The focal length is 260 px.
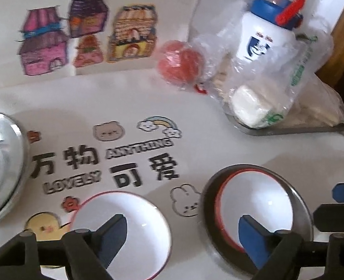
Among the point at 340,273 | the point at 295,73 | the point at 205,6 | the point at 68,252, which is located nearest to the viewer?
the point at 340,273

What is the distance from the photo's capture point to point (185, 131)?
0.356m

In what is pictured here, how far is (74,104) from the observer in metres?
0.345

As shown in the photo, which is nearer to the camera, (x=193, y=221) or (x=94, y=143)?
(x=193, y=221)

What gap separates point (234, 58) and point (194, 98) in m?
0.099

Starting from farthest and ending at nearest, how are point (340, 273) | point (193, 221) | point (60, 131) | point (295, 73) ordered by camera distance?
point (295, 73), point (60, 131), point (193, 221), point (340, 273)

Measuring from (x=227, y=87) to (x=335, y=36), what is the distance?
0.355 metres

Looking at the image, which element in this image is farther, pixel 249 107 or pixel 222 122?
pixel 222 122

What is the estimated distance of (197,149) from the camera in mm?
339

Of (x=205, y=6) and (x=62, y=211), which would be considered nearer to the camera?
(x=62, y=211)

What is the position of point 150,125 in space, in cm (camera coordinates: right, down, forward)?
(-3.0, -2.0, 34.9)

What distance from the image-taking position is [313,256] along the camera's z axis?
77 mm

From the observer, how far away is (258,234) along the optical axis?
10.8 centimetres

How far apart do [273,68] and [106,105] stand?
254 millimetres

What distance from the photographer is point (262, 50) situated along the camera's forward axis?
40.0 cm

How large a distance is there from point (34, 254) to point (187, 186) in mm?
230

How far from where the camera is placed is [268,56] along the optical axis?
0.365 meters

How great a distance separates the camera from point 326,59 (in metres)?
0.346

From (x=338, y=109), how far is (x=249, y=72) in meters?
0.213

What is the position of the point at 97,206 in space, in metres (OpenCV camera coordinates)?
(-0.068, 0.059, 0.219)

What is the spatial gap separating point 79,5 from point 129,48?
4.53 inches

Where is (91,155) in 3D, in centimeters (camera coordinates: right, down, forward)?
(-9.7, 1.7, 29.4)

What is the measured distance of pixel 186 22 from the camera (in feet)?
1.356
